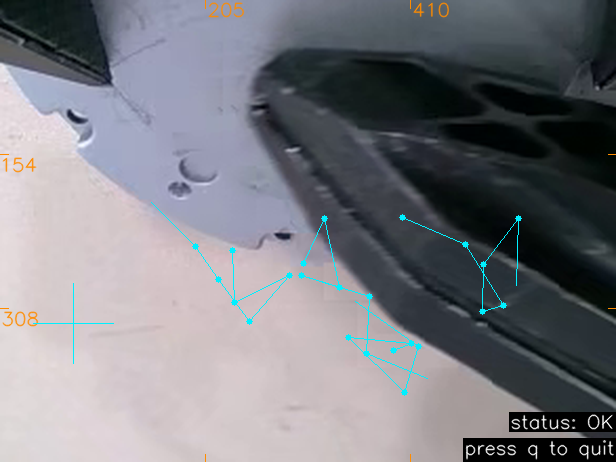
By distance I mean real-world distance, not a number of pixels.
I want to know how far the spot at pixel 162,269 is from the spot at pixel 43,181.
It's about 2.9 cm.
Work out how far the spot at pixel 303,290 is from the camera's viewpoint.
17.4 cm, roughly.
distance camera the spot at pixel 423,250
Around 7.8 cm.
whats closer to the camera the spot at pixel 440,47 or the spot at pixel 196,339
The spot at pixel 440,47 is closer to the camera.
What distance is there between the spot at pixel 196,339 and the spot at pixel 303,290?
It comes to 2.9 cm.
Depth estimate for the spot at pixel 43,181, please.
It's roughly 16.7 cm from the lens.
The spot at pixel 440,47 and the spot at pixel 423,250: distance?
Straight line: 3.0 cm.
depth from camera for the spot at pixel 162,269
Depth: 17.6 cm.
